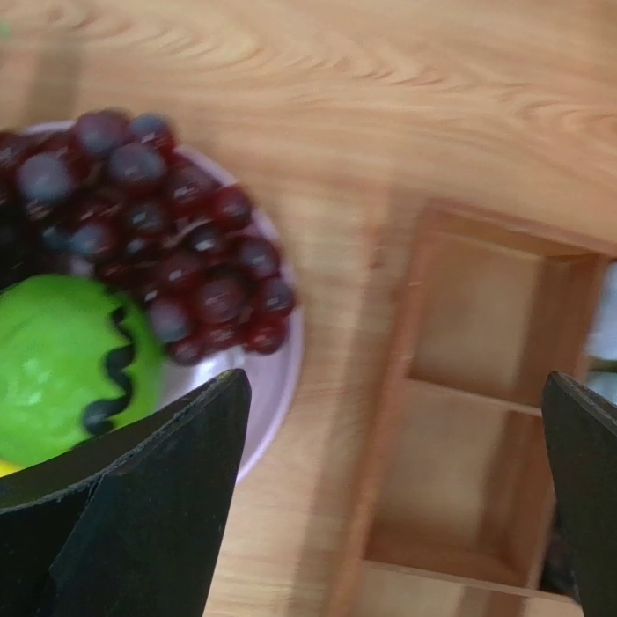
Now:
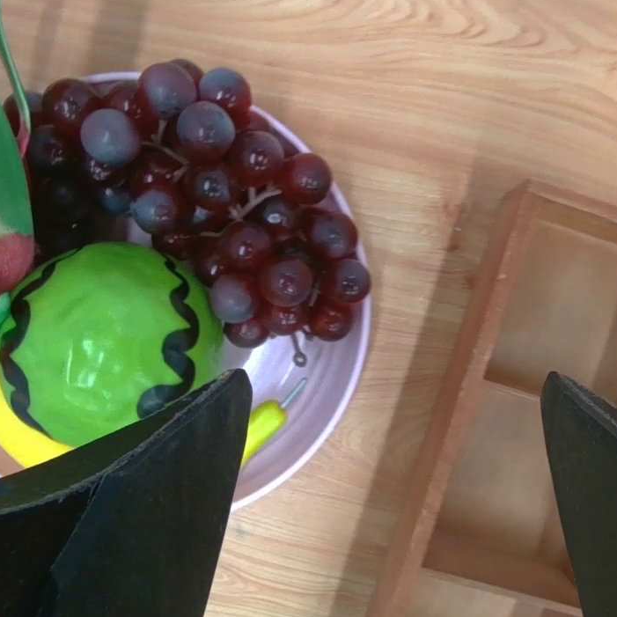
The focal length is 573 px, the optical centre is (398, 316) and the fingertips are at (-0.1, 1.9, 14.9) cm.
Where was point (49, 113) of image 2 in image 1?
out of view
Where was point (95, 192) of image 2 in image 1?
[36, 231]
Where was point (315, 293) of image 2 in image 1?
[248, 310]
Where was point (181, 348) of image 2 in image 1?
[121, 364]
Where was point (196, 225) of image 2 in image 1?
[132, 256]
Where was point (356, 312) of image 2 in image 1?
[287, 327]
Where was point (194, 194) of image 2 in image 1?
[128, 227]
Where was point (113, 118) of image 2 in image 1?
[49, 162]
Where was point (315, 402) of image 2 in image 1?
[255, 415]
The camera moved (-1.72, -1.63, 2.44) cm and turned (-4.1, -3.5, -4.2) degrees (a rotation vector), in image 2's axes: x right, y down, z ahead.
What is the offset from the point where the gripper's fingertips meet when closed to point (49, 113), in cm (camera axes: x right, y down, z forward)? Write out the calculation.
Match in image 1: out of view, so can't triangulate
Estimated depth ≈ 21.2 cm
Right of the camera ≈ -13.1 cm
Down from the camera ≈ -7.6 cm
Offset = (right, down, depth) − fingertips = (-13.1, -7.6, 21.2) − (-0.1, 1.9, 14.9) = (-13.0, -9.5, 6.3) cm
Is that point where the fingertips would close? no
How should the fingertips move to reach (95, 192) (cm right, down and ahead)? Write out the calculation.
Match in image 1: (36, 231)
Lens distortion: small
Corrected for the turn = (36, 231) rotated by (4.1, 3.5, 4.2) degrees = (87, 168)
Disparity in y = 168 − 192 = -24 px
Pixels from centre = 168 − 316 = -148 px
Depth = (focal length × move down − pixels from centre × move ahead) / disparity = (573 × (-1.63) − (-148) × 2.44) / (-24) = (-933.99 − (-361.12)) / (-24) = -572.87 / (-24) = 23.9 cm
Right of the camera ≈ -12.8 cm
Down from the camera ≈ -5.2 cm
Offset = (right, down, depth) − fingertips = (-12.8, -5.2, 23.9) − (-0.1, 1.9, 14.9) = (-12.7, -7.1, 9.0) cm
Is that point where the fingertips would close? no
